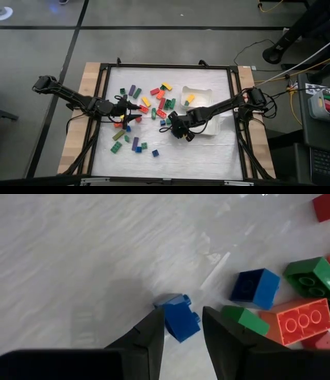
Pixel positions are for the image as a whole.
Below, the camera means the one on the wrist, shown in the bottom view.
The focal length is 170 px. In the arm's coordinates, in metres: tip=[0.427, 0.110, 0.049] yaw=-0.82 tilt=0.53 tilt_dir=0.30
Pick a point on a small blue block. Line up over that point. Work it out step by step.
Small blue block: at (177, 317)
Where the gripper would land: (174, 314)
Error right in the image ≈ 0.003 m
Error up in the image ≈ -0.003 m
Image right, in the arm's axes = (cos(yaw), sin(yaw)) = (cos(-0.82), sin(-0.82)) = (0.682, -0.731)
Image up, in the arm's axes = (-sin(yaw), cos(yaw)) = (0.731, 0.682)
Move = error right * image right + error up * image up = 0.003 * (0.682, -0.731) + (-0.003) * (0.731, 0.682) = (0.000, -0.004) m
New position = tip + move = (0.427, 0.110) + (0.000, -0.004) = (0.427, 0.106) m
Length of the move = sqrt(0.000^2 + (-0.004)^2) = 0.004 m
Lined up before the move (within 0.02 m)? 0.004 < 0.02, so yes
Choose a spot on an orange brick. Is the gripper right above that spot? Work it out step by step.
Orange brick: at (294, 322)
Where the gripper would land: (174, 314)
Error right in the image ≈ 0.125 m
Error up in the image ≈ -0.010 m
Image right, in the arm's axes = (cos(yaw), sin(yaw)) = (cos(-0.82), sin(-0.82)) = (0.682, -0.731)
Image up, in the arm's axes = (-sin(yaw), cos(yaw)) = (0.731, 0.682)
Move = error right * image right + error up * image up = 0.125 * (0.682, -0.731) + (-0.010) * (0.731, 0.682) = (0.078, -0.098) m
New position = tip + move = (0.427, 0.110) + (0.078, -0.098) = (0.505, 0.012) m
Length of the move = sqrt(0.078^2 + (-0.098)^2) = 0.125 m
Lined up (within 0.02 m)? 0.125 >= 0.02, so no
